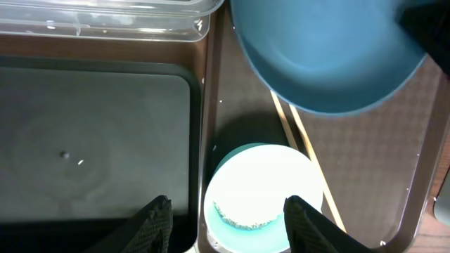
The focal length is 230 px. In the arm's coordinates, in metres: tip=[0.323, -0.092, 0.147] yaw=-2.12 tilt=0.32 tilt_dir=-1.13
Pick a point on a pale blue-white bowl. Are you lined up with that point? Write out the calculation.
Pale blue-white bowl: pixel (256, 186)
Where the gripper would land: (200, 132)
Offset right in the image ≈ 0.064 m
Offset up in the image ≈ -0.066 m
Image right, in the arm's axes = (cos(yaw), sin(yaw)) = (cos(-2.12), sin(-2.12)) = (-0.522, -0.853)
Image up, in the arm's axes = (-sin(yaw), cos(yaw)) = (0.853, -0.522)
Move = offset right × image right + offset up × image up = 0.064 × (-0.522, -0.853) + (-0.066) × (0.853, -0.522) = (-0.090, -0.020) m
Target = tip + move = (0.323, -0.092) + (-0.090, -0.020) = (0.233, -0.112) m
Distance to move = √((-0.090)² + (-0.020)²) = 0.092 m
Lined up (within 0.02 m)? 0.092 ≥ 0.02, so no
